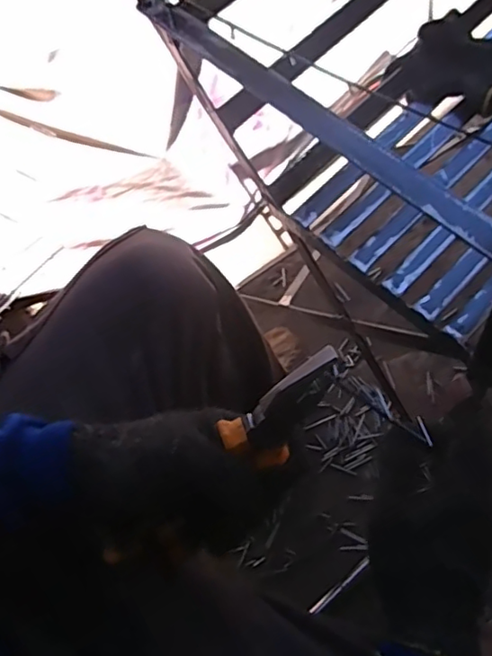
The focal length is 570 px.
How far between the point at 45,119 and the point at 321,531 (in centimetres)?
74.7

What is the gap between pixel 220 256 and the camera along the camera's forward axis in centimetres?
110.0

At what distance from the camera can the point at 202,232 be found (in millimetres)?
1060

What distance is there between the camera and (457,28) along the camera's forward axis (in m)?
0.649

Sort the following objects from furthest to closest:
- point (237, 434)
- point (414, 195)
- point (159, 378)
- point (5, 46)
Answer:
point (5, 46)
point (159, 378)
point (414, 195)
point (237, 434)

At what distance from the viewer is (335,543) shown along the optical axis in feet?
2.667

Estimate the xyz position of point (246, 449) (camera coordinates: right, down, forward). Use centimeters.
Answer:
(0.1, 7.3, 32.9)

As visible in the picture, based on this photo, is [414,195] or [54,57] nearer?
[414,195]

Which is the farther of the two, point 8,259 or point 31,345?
point 8,259

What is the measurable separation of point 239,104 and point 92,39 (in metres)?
0.474

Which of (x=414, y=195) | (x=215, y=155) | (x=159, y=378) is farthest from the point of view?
(x=215, y=155)

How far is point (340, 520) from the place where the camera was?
2.693 feet

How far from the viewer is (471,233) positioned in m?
0.360

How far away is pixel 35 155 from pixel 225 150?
0.300 meters

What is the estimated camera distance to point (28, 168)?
979 millimetres

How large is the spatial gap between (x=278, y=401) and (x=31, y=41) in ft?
2.635

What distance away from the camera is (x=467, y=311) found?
50.0cm

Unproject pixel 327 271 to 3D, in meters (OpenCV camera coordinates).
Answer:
(0.152, -0.094, 1.028)

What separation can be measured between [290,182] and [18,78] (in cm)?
54.1

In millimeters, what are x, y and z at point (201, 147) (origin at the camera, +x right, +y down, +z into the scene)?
(-67, -292, 1014)

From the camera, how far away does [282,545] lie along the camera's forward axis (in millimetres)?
827

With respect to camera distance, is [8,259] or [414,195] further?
[8,259]

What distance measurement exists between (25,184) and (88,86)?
0.189 metres
